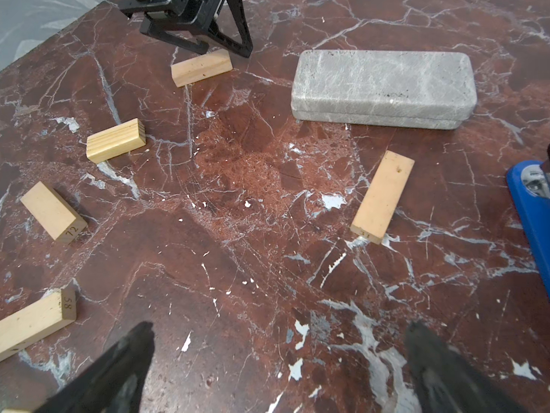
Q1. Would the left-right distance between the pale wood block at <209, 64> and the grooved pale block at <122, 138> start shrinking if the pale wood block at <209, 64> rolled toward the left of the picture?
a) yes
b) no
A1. a

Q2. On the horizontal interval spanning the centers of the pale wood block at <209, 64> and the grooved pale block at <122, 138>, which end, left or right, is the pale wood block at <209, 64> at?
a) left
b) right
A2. b

